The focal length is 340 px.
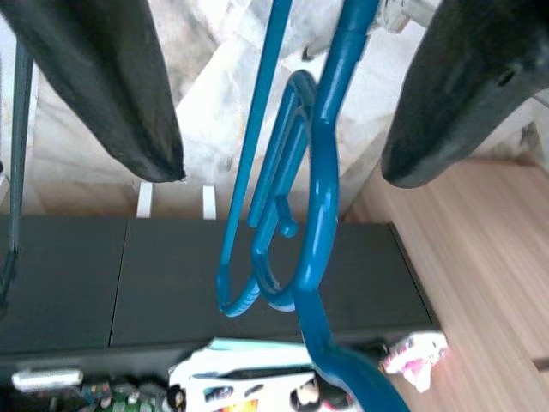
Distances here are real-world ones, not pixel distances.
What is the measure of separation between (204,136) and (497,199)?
2.899 ft

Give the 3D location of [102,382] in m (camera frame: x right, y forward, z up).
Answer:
(-0.394, 0.771, -0.385)

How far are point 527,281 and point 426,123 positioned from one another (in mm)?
939

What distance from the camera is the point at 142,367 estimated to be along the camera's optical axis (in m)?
0.748

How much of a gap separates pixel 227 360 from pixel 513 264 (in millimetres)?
718

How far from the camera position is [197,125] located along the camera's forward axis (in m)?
0.963

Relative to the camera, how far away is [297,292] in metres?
0.094

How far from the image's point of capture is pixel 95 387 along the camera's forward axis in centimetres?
77.1

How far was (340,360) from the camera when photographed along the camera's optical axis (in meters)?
0.076

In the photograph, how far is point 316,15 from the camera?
0.780m

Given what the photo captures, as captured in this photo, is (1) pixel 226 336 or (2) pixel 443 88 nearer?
(2) pixel 443 88

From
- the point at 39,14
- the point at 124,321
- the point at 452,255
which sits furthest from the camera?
the point at 452,255

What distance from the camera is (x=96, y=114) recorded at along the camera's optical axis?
67 millimetres

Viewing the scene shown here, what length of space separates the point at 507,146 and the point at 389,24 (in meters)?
0.941

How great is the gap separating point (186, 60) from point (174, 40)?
5.2 centimetres

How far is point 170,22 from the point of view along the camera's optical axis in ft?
2.457

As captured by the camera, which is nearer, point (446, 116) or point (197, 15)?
point (446, 116)

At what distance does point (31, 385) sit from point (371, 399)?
0.848m

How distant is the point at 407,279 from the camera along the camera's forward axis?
0.945m

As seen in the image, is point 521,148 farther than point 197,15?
Yes

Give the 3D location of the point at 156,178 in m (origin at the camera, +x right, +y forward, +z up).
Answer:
(-0.032, 0.091, 0.009)

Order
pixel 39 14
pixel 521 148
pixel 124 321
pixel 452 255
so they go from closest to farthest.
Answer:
pixel 39 14 → pixel 124 321 → pixel 452 255 → pixel 521 148

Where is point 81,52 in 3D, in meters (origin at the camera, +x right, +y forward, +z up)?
(-0.035, 0.062, 0.029)
